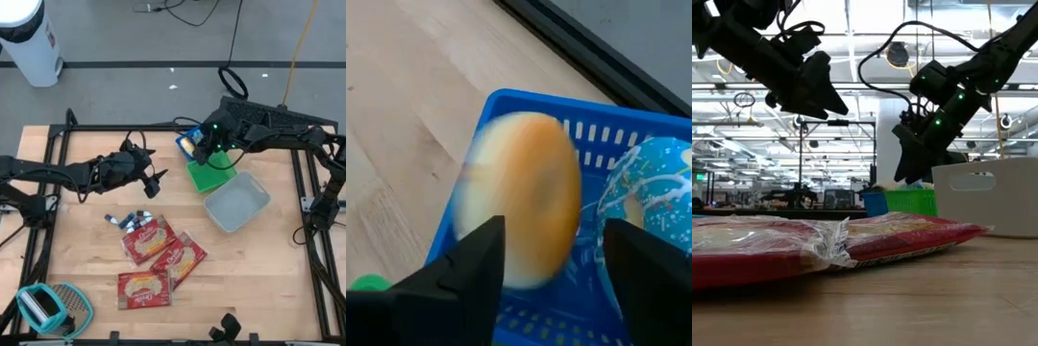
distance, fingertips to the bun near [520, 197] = 21 millimeters
